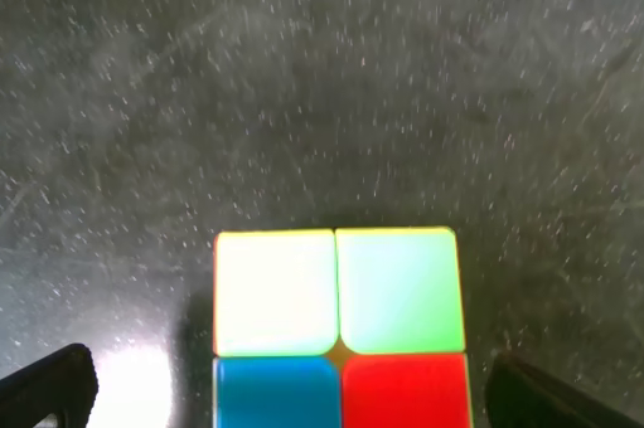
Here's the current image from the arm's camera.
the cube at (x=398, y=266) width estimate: 2.4 cm.
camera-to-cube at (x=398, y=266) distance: 8.3 cm.
